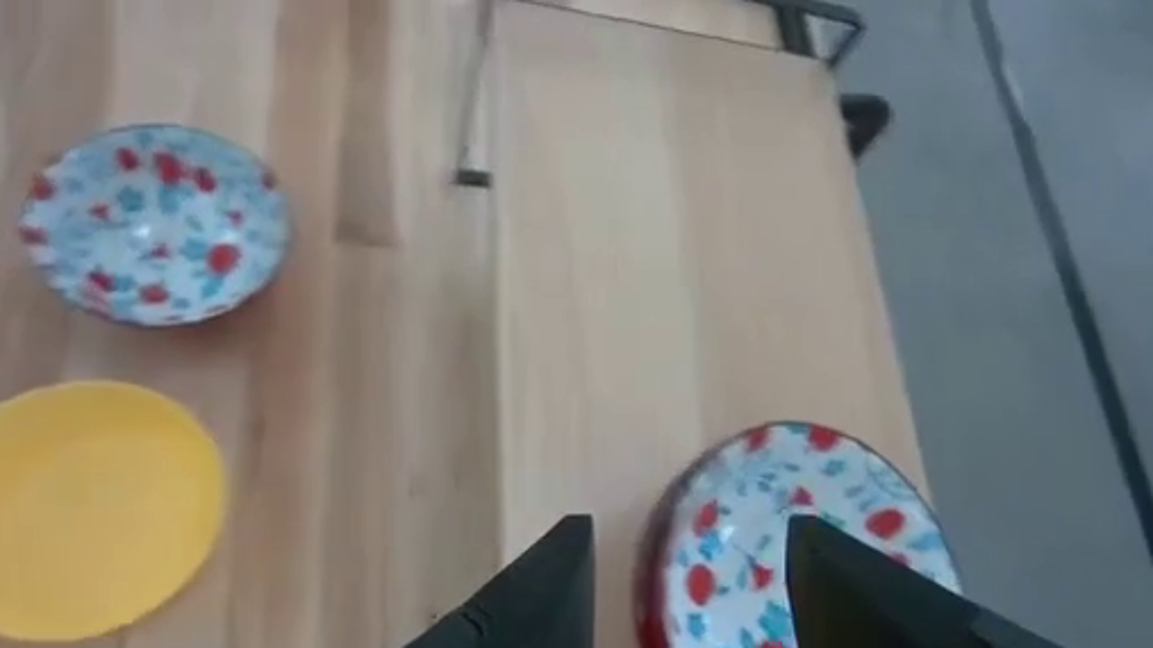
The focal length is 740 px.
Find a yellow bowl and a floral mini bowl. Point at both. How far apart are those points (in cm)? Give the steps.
Yellow bowl: at (69, 496), depth ≈ 36.9 cm
Floral mini bowl: at (155, 212), depth ≈ 41.6 cm
Gap across the image ≈ 15.7 cm
Depth gap = 41.6 − 36.9 = 4.7 cm
Distance = √(gap across the image² + depth gap²) = √(15.7² + 4.7²) = 16.4 cm
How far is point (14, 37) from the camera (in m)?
0.44
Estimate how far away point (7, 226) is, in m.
0.41
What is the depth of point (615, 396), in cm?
31.9
